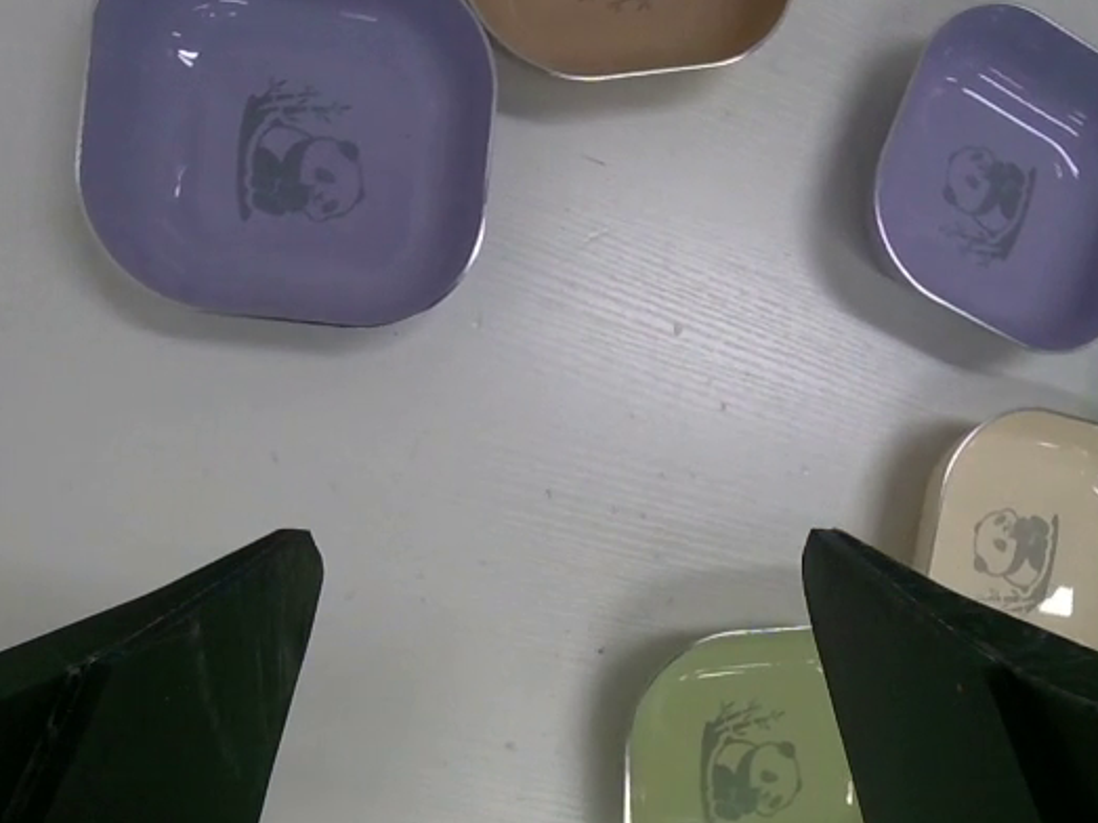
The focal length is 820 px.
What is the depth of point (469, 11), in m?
0.310
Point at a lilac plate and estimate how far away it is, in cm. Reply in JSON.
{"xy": [292, 93], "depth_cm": 32.8}
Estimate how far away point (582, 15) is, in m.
0.353
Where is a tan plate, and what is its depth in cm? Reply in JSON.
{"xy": [1057, 523], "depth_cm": 41.0}
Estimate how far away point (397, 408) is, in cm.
34.1
